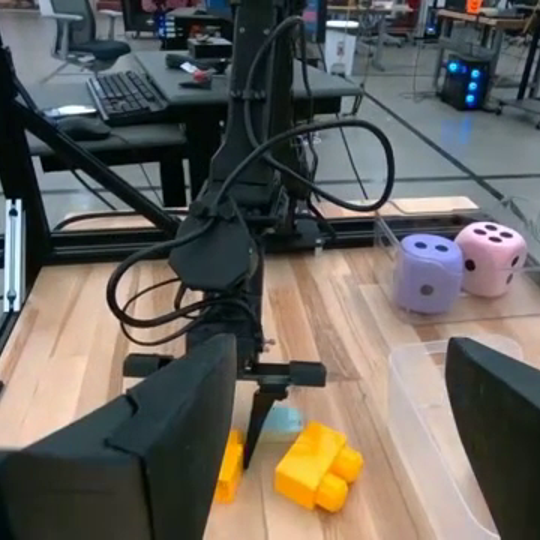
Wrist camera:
> distance camera the yellow plastic building brick at 318,467
Options: 1017mm | 648mm | 263mm | 413mm
413mm
> Could you tell me the width of the yellow plastic building brick at 318,467?
Options: 80mm | 113mm | 57mm
57mm
